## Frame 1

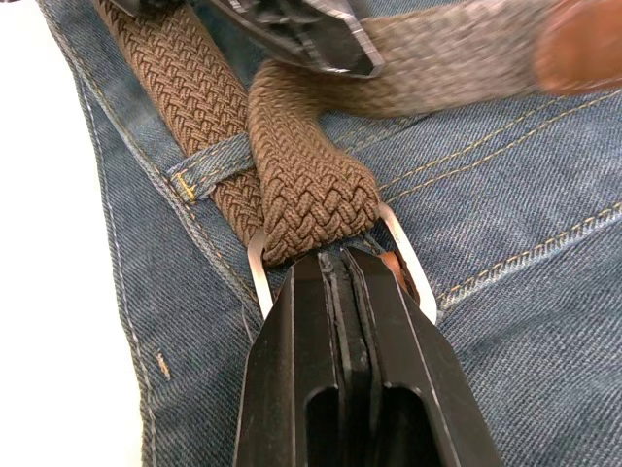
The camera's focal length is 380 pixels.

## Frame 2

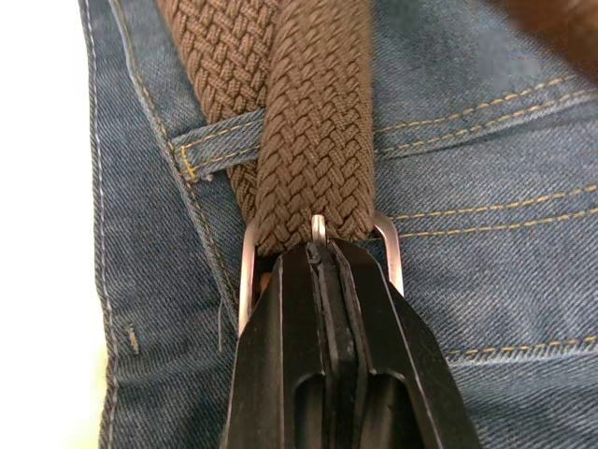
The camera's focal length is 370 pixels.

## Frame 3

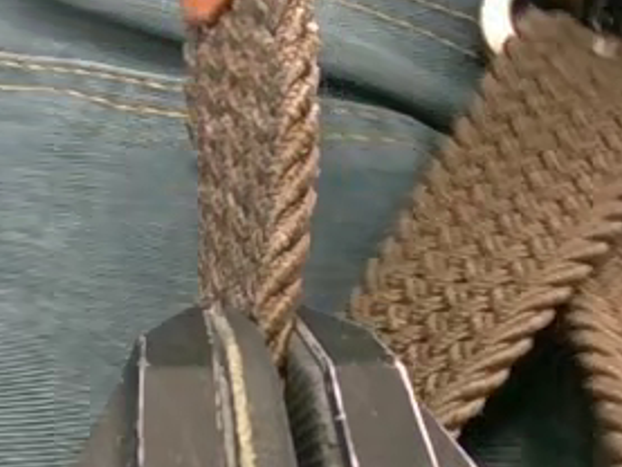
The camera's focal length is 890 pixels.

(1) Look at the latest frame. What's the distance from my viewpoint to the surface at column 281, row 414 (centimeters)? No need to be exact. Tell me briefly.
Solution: It's roughly 7 cm from the lens.
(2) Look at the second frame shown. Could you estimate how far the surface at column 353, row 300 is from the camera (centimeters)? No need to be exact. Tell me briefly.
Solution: It's 7 cm away.
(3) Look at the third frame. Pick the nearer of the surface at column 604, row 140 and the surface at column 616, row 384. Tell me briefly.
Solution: The surface at column 616, row 384 is in front.
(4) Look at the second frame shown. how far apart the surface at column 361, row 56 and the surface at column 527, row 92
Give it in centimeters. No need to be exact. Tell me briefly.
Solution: Estimated: 5 cm.
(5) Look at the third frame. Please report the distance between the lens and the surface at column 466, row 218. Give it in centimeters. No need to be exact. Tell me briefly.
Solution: Approximately 13 cm.
